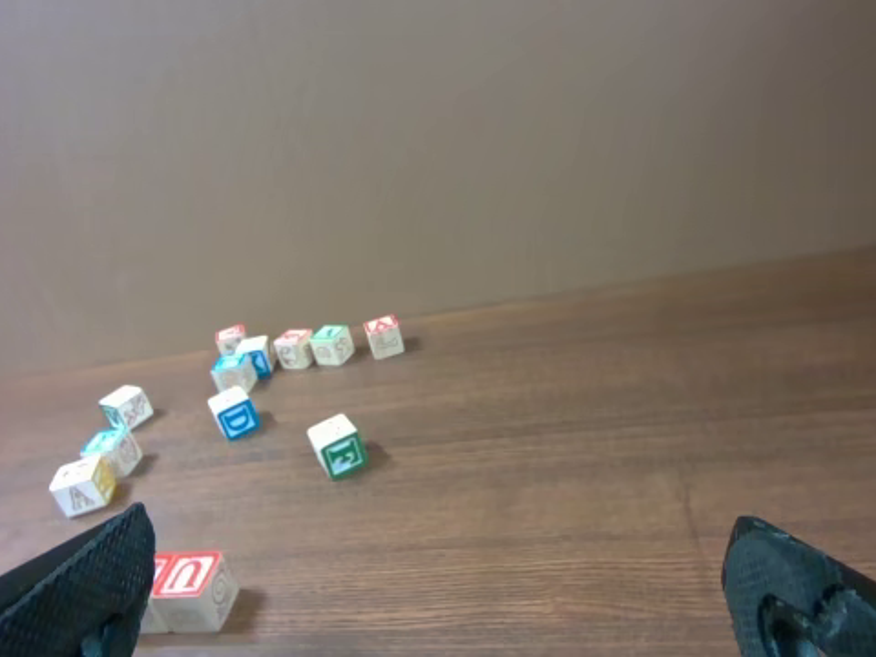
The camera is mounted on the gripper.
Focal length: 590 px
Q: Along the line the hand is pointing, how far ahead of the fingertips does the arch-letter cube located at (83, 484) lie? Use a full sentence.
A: Counting only the direction the gripper points, the arch-letter cube located at (83, 484) is ahead of the jaw tips by 275 mm.
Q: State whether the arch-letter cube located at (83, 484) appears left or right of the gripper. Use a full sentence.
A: To reach the arch-letter cube located at (83, 484), the hand has to go left.
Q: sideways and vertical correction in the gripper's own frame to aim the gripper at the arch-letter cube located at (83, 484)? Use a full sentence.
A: The alignment correction needed for the arch-letter cube located at (83, 484) in the gripper frame is 267 mm left and 217 mm down.
